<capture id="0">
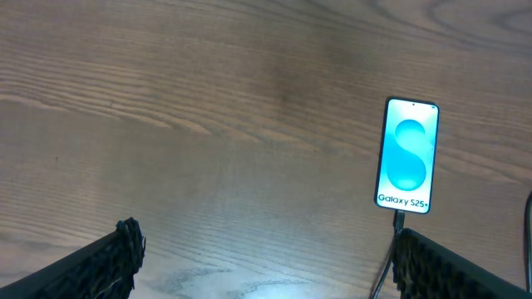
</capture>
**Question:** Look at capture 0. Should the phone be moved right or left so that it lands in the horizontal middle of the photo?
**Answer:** left

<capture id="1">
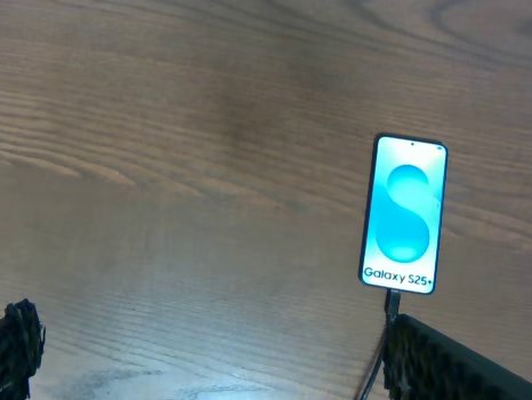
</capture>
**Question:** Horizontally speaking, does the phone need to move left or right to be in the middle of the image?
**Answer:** left

